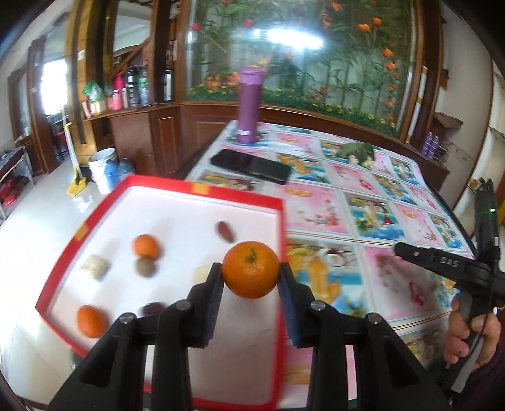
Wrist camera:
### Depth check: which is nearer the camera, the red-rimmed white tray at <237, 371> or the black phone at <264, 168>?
The red-rimmed white tray.

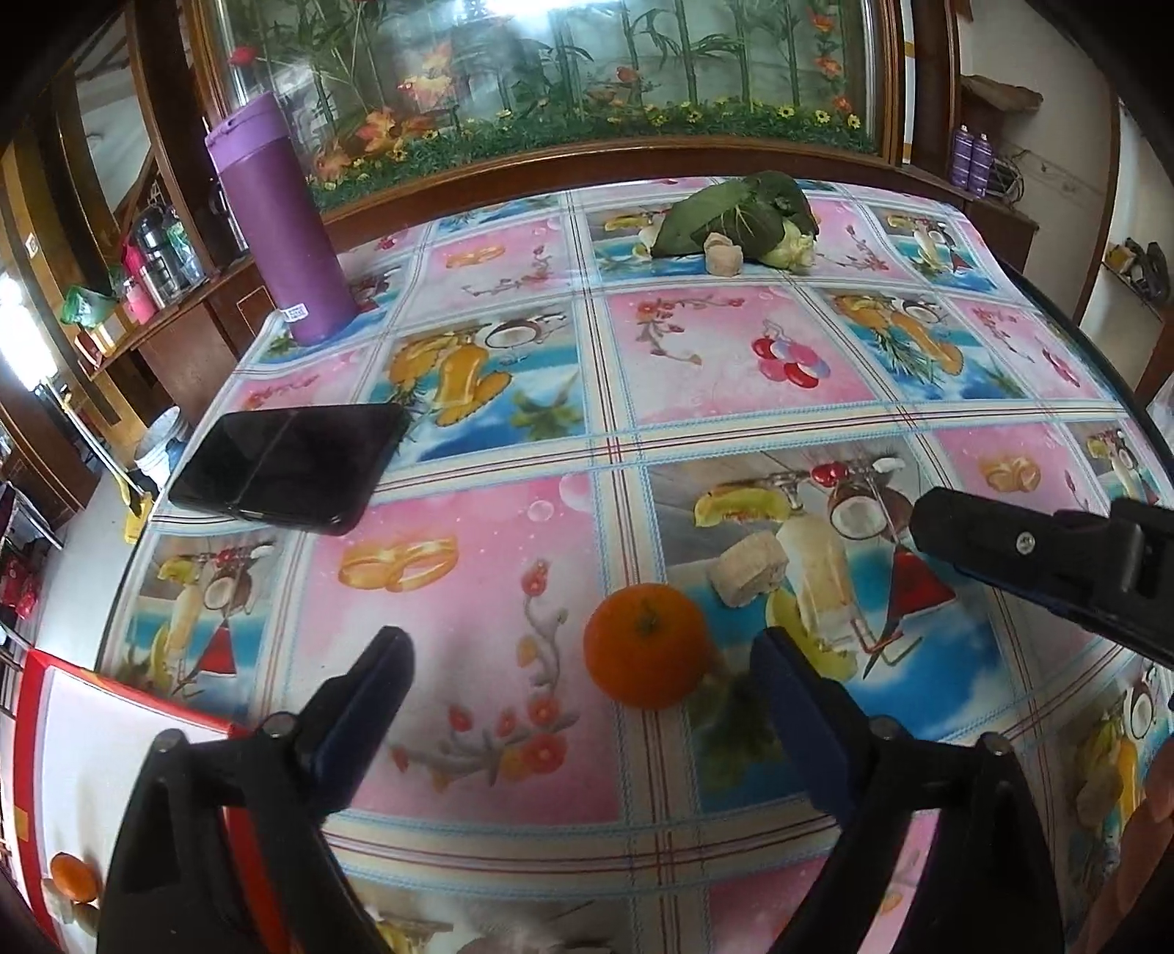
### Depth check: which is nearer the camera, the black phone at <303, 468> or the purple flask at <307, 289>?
The black phone.

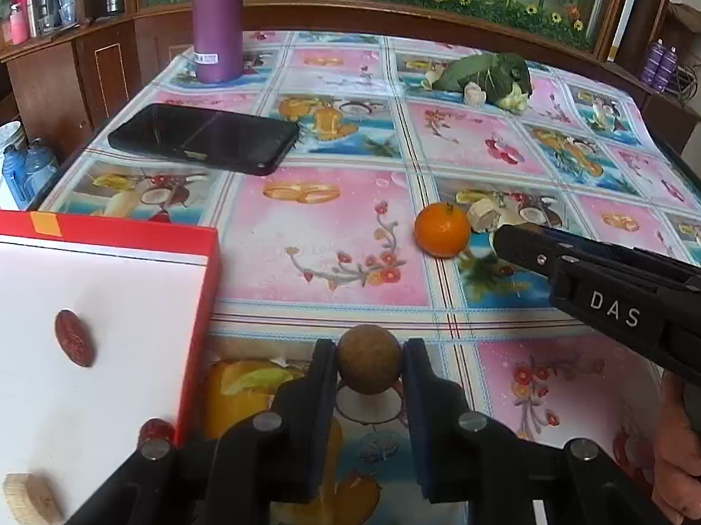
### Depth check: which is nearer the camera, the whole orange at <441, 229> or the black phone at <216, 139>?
The whole orange.

